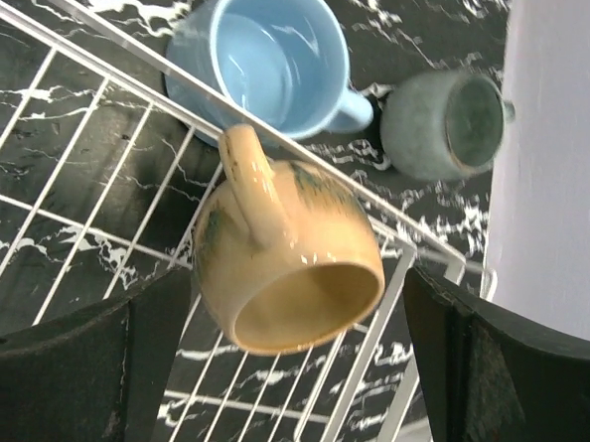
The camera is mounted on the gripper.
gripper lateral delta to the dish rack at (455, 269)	Right 11.6 cm.
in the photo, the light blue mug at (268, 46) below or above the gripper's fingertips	Above.
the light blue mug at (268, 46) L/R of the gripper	Left.
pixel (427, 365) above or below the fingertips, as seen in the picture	Below.
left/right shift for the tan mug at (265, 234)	Left 1.4 cm.
